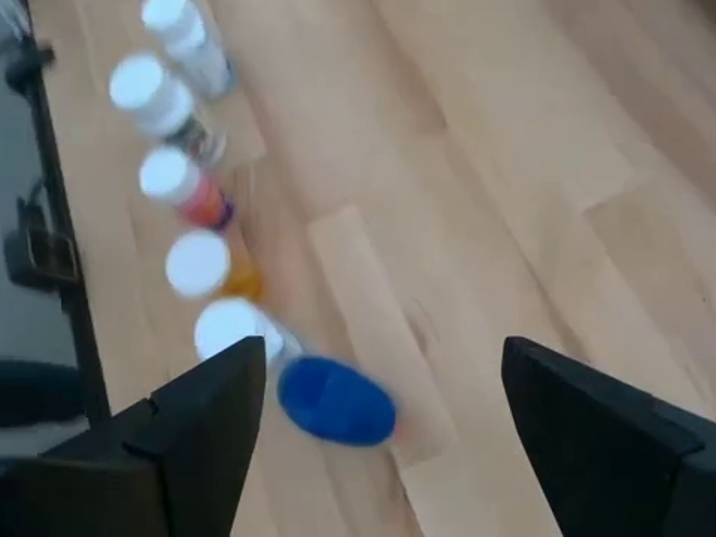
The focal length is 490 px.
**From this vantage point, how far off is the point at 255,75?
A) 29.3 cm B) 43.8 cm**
B

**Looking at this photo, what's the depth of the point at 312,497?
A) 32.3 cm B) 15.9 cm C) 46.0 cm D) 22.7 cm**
A

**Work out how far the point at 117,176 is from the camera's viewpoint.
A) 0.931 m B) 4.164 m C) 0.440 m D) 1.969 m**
C

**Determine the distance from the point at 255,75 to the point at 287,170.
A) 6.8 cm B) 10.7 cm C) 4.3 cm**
B

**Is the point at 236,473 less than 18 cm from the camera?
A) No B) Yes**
B

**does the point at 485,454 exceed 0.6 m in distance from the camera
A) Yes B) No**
B

